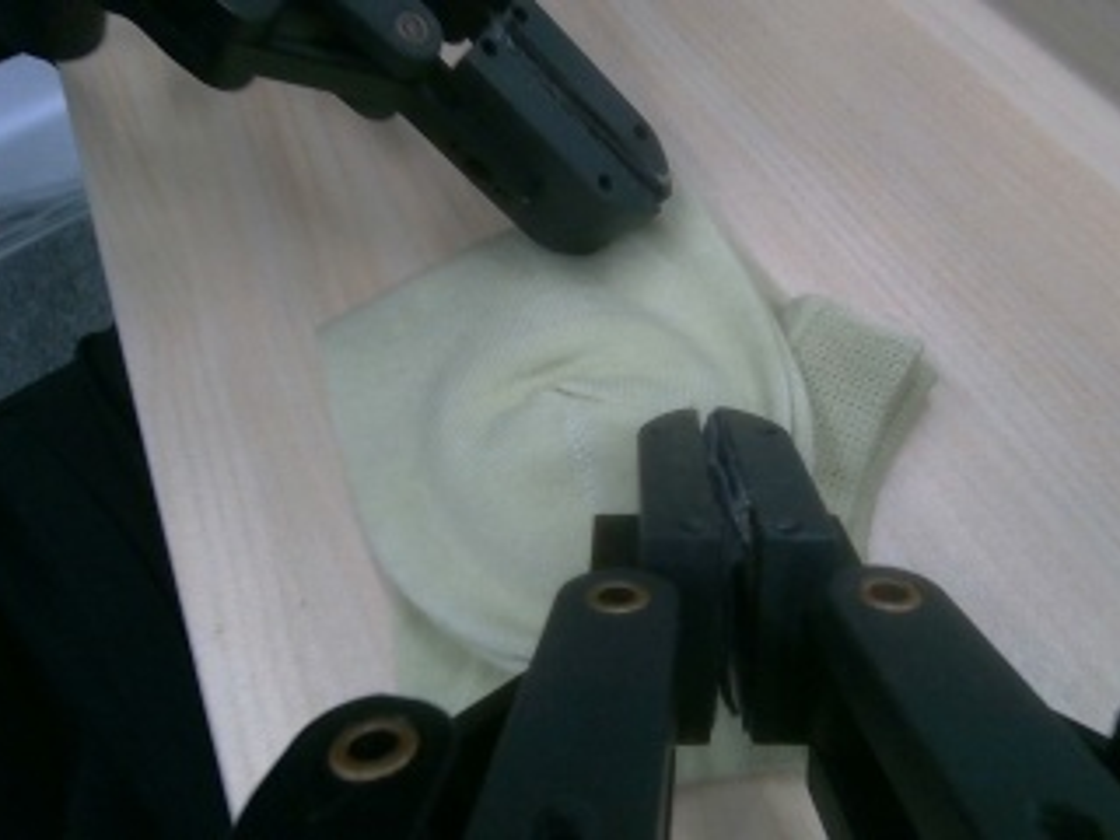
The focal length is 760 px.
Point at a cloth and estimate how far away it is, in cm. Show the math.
Location: (505, 369)
Opposite edges: (360, 519), (858, 322)
Size in the image = sqrt((858 - 360)^2 + (519 - 322)^2) = 536 px
Real size ≈ 9.9 cm
Depth = focal length * real size / size in the image = 760 * 9.9 / 536 = 14.0 cm
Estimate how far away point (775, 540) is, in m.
0.069
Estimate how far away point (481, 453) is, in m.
0.138
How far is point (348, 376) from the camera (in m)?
0.156
